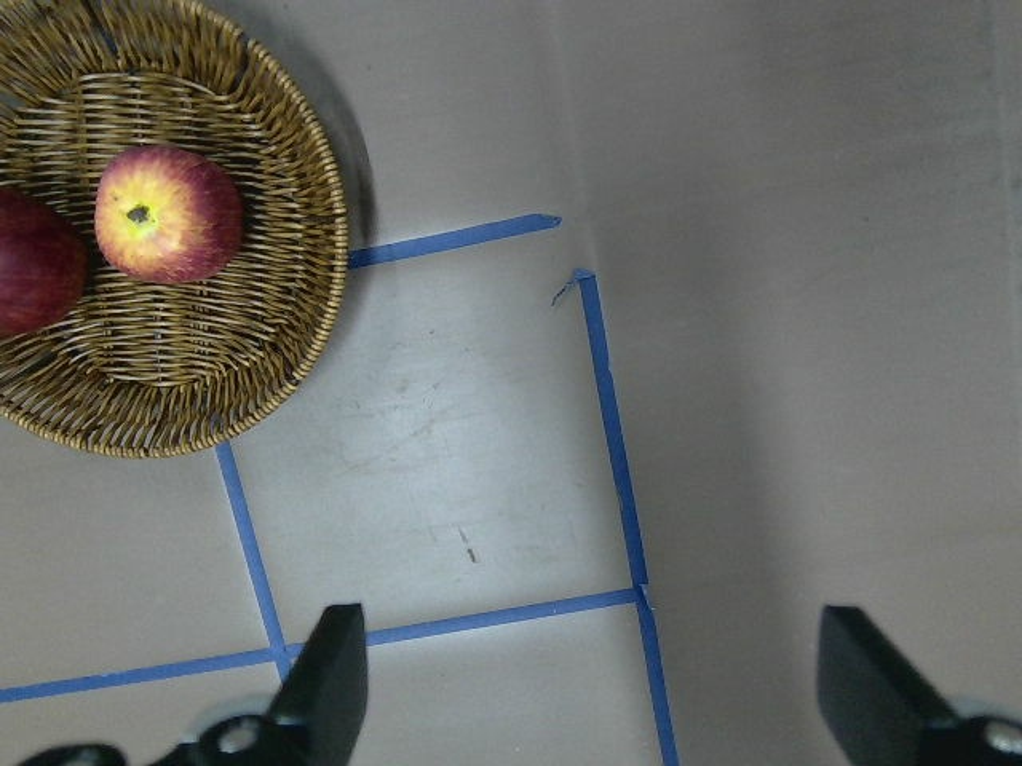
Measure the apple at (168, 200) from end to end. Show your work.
Actual span ≈ 6.7 cm
Edges: (168, 146), (168, 283)
Apparent span = 283 - 146 = 137 px
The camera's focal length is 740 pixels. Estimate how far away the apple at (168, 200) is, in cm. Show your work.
Distance from the camera = focal length · actual span / apparent span = 740 · 6.7 / 137 = 36.2 cm
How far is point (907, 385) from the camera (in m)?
0.43
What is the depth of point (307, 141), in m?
0.38
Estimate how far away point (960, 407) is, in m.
0.43
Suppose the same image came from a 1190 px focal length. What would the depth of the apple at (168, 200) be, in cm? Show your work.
Distance from the camera = focal length · actual span / apparent span = 1190 · 6.7 / 137 = 58.2 cm
